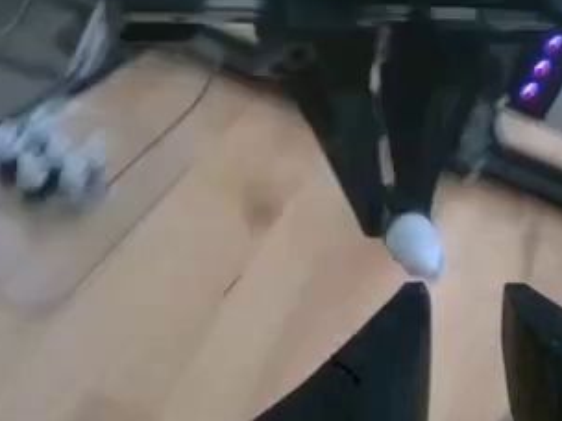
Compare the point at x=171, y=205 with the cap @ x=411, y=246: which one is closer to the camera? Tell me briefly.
Closer: the cap @ x=411, y=246
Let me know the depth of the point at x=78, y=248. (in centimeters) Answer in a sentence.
The point at x=78, y=248 sits about 49.2 cm away.
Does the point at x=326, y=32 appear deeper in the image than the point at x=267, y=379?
no
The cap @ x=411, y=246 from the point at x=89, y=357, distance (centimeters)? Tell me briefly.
Just about 29.3 cm.
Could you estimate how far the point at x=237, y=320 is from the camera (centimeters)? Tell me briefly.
46.6 cm, roughly.
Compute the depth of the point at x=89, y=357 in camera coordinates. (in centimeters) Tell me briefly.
About 42.5 cm from the camera.
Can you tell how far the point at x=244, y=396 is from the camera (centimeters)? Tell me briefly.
42.0 cm or so.
